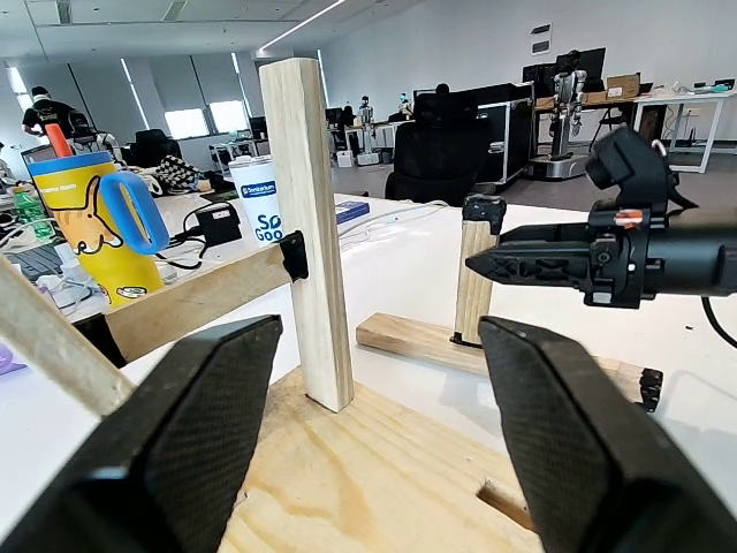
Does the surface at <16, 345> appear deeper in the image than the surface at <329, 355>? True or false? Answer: false
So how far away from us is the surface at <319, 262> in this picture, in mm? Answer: 210
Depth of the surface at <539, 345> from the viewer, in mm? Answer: 70
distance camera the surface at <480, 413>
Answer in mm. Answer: 253
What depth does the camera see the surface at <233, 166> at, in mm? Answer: 456
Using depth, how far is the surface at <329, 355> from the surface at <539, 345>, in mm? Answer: 169
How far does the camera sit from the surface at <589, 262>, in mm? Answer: 198
